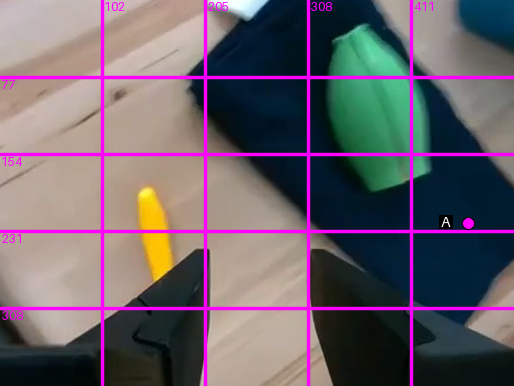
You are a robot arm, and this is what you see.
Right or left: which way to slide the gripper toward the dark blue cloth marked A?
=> Right.
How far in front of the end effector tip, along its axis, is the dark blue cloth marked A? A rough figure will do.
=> 140 mm.
